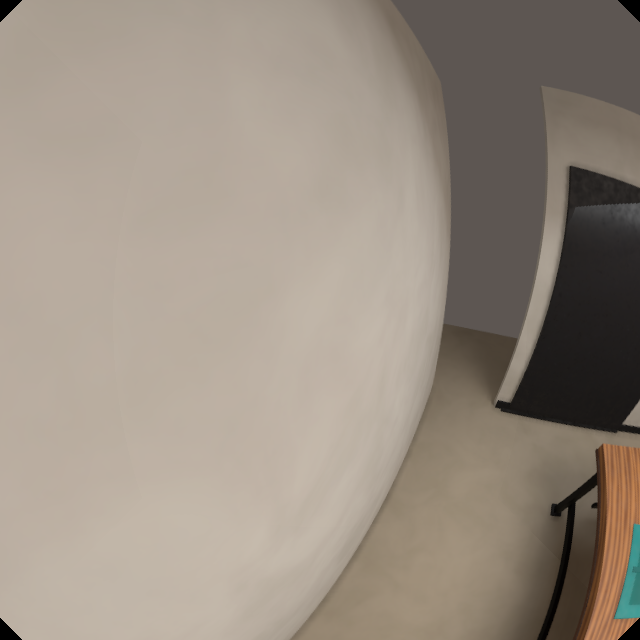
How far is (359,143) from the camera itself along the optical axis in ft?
1.082

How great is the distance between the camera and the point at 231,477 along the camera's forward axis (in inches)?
9.10

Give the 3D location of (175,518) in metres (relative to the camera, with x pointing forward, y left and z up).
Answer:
(0.169, 0.134, -0.184)

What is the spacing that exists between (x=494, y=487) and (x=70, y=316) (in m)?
2.284

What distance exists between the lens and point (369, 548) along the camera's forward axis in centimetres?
123.5

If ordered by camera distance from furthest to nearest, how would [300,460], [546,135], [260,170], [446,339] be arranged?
[446,339] > [546,135] > [300,460] > [260,170]

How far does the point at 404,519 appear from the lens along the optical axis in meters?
1.370

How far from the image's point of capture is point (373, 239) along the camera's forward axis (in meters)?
0.427

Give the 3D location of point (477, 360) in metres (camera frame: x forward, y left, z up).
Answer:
(2.536, -1.744, -0.448)

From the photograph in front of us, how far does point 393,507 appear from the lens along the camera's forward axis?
4.811 feet

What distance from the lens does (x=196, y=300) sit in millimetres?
175

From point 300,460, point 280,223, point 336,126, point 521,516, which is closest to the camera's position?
point 280,223

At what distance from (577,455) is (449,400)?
4.670ft

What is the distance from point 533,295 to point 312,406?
1.834 m

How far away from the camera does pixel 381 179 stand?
1.373 feet

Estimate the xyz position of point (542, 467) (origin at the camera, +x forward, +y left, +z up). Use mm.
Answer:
(1336, -1787, -1184)

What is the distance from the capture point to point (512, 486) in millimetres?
1320

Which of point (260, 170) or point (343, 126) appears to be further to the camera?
point (343, 126)

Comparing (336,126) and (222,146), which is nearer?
(222,146)

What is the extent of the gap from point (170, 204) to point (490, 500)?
2.231 metres

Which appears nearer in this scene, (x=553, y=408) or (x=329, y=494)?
(x=329, y=494)

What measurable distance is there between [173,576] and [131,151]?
39.2cm

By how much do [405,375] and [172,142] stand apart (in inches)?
36.93
